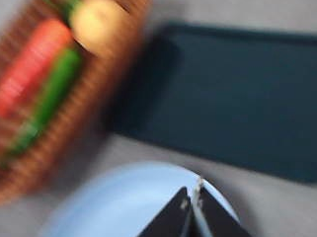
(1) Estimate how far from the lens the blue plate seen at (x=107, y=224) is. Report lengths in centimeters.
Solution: about 43.4 cm
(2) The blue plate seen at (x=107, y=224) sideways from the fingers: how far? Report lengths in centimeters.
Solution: left 8.2 cm
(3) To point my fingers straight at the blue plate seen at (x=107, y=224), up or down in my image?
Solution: down
